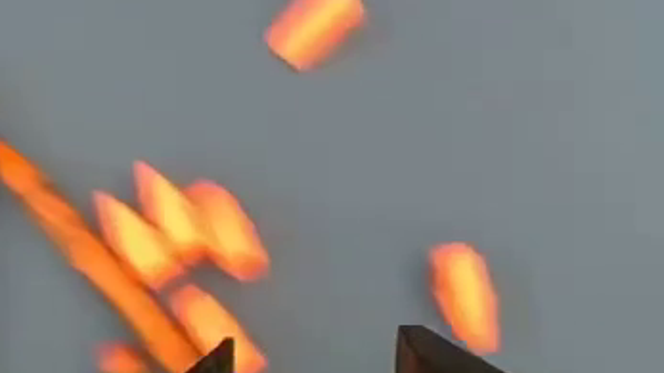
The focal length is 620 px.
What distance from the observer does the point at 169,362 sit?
145 mm

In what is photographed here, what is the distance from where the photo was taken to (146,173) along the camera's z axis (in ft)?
0.538

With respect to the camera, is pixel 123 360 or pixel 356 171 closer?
pixel 123 360

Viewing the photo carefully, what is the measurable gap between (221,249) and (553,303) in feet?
0.307

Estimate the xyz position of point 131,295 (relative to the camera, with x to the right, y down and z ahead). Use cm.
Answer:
(-5.0, 2.7, 14.7)

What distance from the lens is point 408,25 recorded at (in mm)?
195

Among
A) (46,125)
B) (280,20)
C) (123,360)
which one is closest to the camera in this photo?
(123,360)

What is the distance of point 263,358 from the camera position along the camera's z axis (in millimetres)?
156

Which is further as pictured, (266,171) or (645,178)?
(645,178)

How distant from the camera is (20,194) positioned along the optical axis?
5.96 inches

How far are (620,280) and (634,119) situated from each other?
50 mm

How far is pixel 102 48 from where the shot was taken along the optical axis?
172 millimetres

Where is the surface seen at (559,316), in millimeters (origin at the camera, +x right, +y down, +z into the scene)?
(62, 36, 178)

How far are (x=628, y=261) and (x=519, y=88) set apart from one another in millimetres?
58

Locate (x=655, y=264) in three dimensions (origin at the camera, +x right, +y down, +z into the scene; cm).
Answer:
(9.1, 2.3, 18.9)

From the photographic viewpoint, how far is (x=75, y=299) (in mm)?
150

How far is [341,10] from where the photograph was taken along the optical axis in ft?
0.594

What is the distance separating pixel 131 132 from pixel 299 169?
4.8 cm

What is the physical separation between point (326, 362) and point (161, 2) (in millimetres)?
112

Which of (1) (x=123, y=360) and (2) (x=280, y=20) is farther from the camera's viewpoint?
(2) (x=280, y=20)

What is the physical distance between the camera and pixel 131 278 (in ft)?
0.490

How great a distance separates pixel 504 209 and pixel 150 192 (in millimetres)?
99

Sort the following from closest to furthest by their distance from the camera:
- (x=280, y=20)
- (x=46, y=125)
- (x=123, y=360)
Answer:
(x=123, y=360) < (x=46, y=125) < (x=280, y=20)
